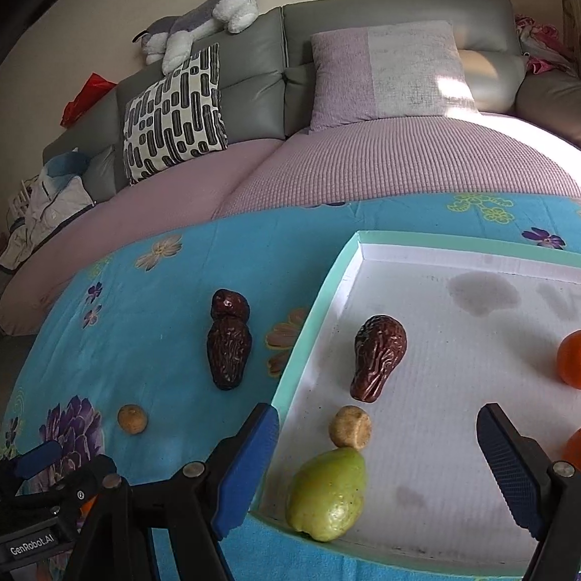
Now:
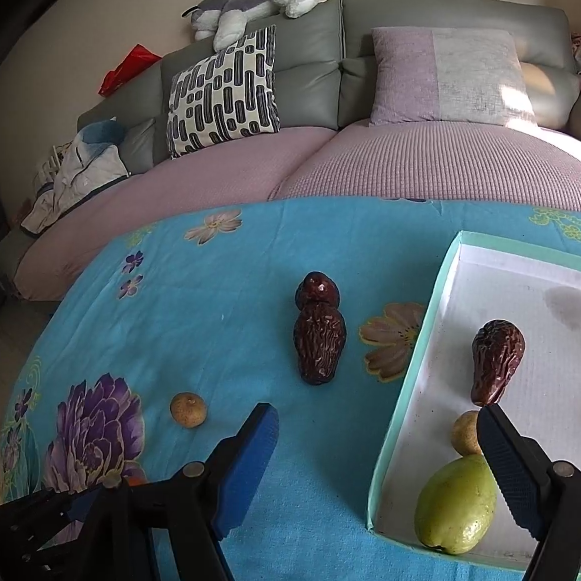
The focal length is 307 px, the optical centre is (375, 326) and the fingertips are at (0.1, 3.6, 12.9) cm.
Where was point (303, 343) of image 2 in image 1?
[212, 353]
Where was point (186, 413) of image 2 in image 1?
[129, 421]
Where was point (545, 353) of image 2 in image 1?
[441, 343]
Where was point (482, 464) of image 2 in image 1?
[346, 456]
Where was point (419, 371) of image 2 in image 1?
[303, 371]
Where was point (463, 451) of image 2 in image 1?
[337, 444]
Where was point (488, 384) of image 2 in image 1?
[361, 380]
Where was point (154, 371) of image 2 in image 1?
[110, 389]
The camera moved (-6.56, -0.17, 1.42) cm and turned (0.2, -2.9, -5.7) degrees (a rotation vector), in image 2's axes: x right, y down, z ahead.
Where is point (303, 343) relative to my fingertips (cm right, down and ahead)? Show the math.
In image 1: (212, 353)
Lens distortion: too large to triangulate
Depth by eye: about 19.7 cm
Right of the camera = (x - centre x) * depth / focal length = (303 - 375) * 19.7 / 307 = -4.6 cm
Down from the camera = (y - centre y) * depth / focal length = (343 - 326) * 19.7 / 307 = 1.1 cm
Offset = (right, down, depth) - fingertips = (-4.6, 1.1, 19.7) - (0.1, 3.6, 12.9) = (-4.7, -2.5, 6.8) cm
Is that point where the fingertips would close? no
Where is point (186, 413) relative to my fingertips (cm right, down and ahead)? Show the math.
In image 1: (129, 421)
Lens distortion: too large to triangulate
Depth by eye: about 17.1 cm
Right of the camera: about -12.6 cm
Down from the camera: about 5.8 cm
Offset = (right, down, depth) - fingertips = (-12.6, 5.8, 17.1) - (0.1, 3.6, 12.9) = (-12.7, 2.2, 4.2) cm
Is that point where the fingertips would close? no
